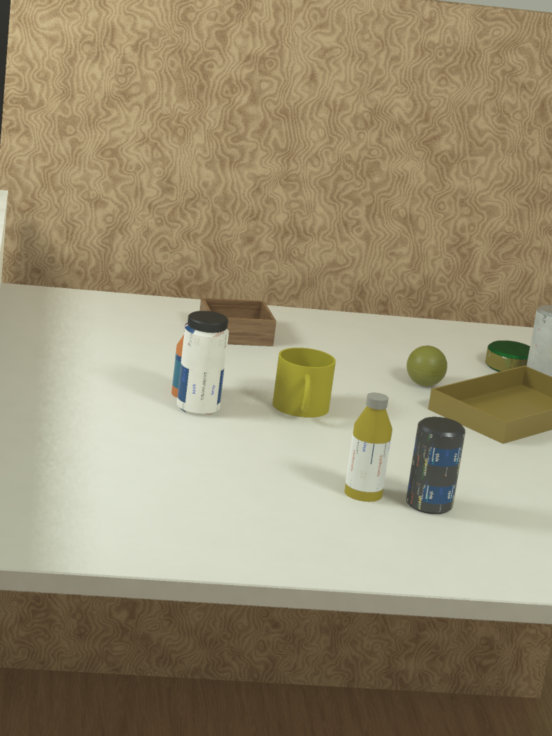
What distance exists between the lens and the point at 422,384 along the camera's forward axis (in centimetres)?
305.9

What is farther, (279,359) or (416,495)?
(279,359)

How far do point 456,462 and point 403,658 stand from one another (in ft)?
4.113

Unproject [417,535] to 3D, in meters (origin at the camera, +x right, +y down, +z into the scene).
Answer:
(0.190, 0.225, 2.524)

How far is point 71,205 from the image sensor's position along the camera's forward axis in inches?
132.09

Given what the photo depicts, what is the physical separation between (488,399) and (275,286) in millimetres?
564

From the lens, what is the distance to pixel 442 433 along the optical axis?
2.554m

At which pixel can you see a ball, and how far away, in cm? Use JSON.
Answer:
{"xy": [427, 366], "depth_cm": 303.8}

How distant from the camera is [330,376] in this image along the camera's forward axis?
2.882m

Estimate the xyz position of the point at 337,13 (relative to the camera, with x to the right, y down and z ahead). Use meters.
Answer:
(0.107, -0.618, 3.280)

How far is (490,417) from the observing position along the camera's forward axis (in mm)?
2887

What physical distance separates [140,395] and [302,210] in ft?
2.173

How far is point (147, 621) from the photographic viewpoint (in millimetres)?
3663

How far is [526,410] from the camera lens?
3.021 m

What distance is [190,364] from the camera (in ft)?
9.209

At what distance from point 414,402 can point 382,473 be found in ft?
1.357

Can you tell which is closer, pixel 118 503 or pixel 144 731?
pixel 118 503

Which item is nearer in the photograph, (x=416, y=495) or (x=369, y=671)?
(x=416, y=495)
